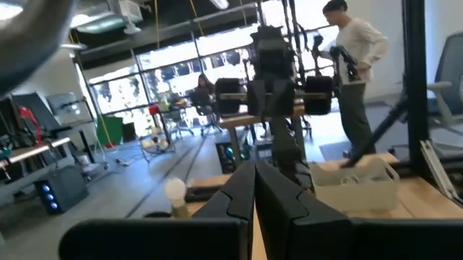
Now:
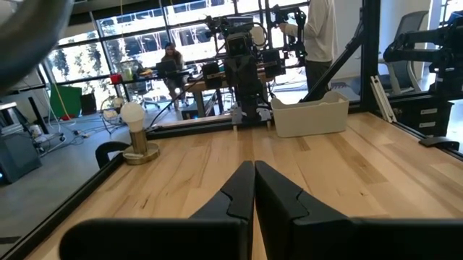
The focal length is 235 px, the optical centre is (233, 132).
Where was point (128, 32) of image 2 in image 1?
[164, 65]
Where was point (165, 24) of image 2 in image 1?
[197, 56]
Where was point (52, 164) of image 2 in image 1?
[98, 192]
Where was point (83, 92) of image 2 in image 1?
[124, 121]
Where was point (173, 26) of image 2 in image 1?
[205, 56]
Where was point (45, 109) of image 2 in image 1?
[92, 138]
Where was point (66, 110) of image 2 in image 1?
[110, 139]
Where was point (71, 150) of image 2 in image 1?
[114, 179]
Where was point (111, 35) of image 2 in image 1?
[149, 68]
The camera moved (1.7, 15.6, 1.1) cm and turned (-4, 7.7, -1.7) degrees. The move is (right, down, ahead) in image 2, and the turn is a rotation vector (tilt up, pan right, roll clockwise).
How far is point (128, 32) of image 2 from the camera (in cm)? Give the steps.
Same point in image 1: (164, 65)
Lens distortion: small
Corrected for the turn = (164, 65) rotated by (4, -7.7, 1.7) degrees = (128, 40)
Shift in y = 40 - 32 = 8 px, too small to triangulate
Depth by eye ≈ 424.0 cm
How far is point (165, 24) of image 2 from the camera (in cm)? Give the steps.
Same point in image 1: (197, 56)
Lens distortion: small
Corrected for the turn = (197, 56) rotated by (4, -7.7, 1.7) degrees = (165, 33)
Shift in y = 33 - 24 = 9 px, too small to triangulate
Depth by eye ≈ 415.0 cm
